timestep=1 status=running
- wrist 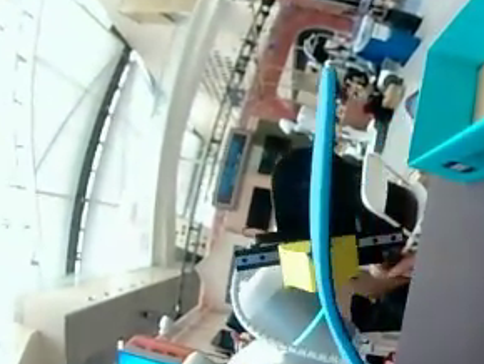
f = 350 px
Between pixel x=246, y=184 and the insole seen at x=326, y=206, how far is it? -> My estimate is 25.2 feet.
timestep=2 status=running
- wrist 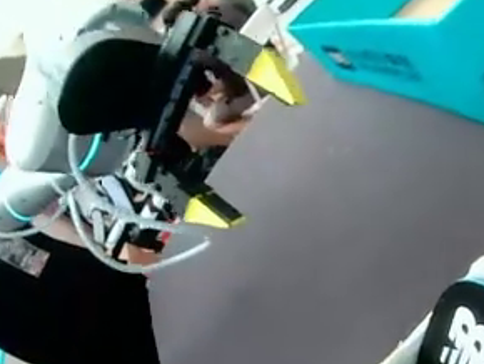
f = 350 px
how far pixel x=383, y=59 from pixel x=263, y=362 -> Roughly 1.3 feet.
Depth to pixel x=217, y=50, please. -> I'd estimate 0.7 feet.
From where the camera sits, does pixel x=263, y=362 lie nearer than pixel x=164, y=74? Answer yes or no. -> no
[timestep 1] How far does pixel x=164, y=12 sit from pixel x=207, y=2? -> Roughly 3.2 feet.
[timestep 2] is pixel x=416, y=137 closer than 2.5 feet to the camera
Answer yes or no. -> yes
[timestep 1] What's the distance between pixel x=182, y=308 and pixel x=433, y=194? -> About 25.5 feet apart.
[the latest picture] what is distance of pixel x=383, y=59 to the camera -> Roughly 1.3 feet.
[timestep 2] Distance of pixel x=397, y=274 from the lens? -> 1.0 feet from the camera.
